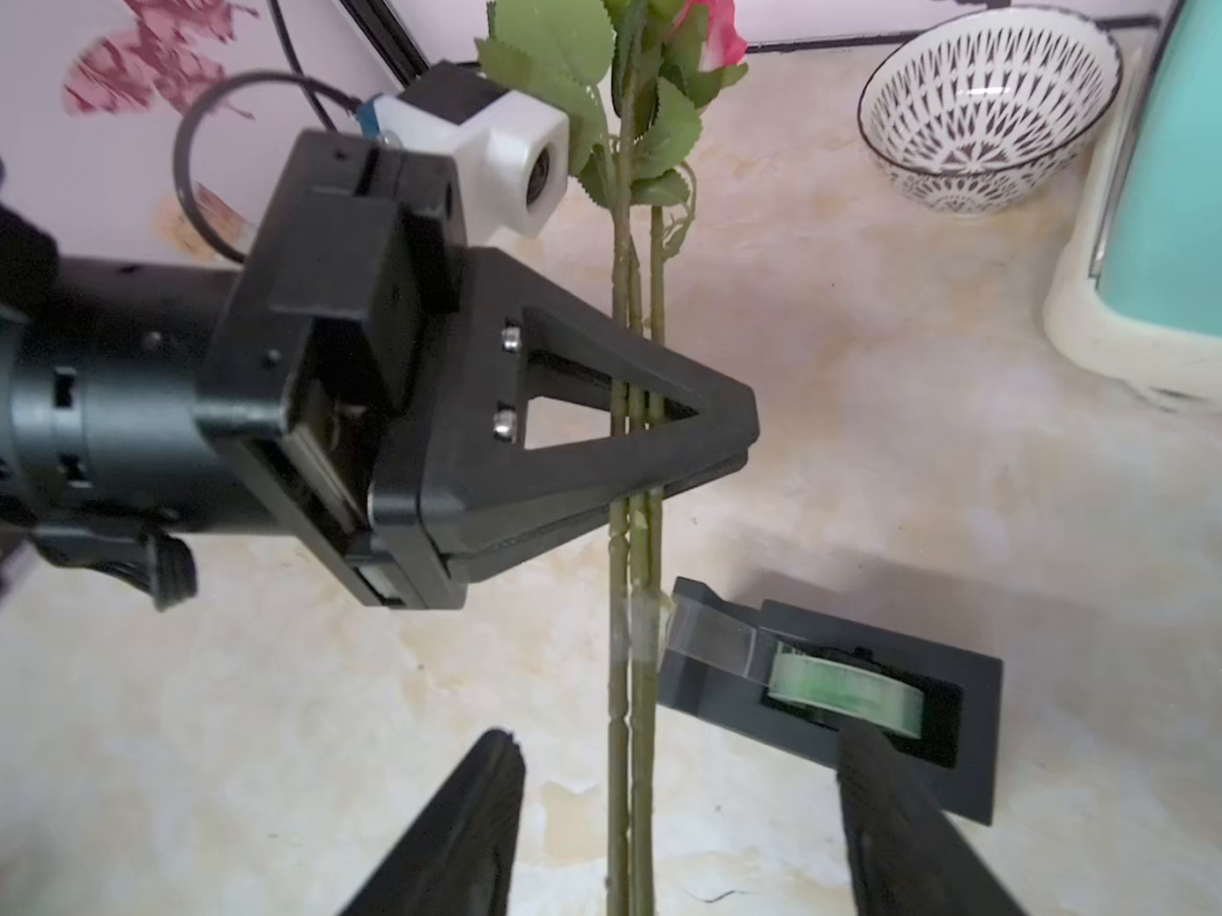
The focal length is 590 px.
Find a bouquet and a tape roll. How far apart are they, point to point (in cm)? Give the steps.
Bouquet: at (662, 131), depth ≈ 20.8 cm
Tape roll: at (846, 691), depth ≈ 18.0 cm
Gap across the image ≈ 18.0 cm
Depth gap = 20.8 − 18.0 = 2.8 cm
Straight-line distance = √(gap across the image² + depth gap²) = √(18.0² + 2.8²) = 18.2 cm
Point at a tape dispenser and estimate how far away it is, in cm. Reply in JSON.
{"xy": [963, 709], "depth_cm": 17.8}
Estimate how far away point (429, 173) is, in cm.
11.9
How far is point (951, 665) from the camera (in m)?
0.184
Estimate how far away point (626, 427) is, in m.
0.161
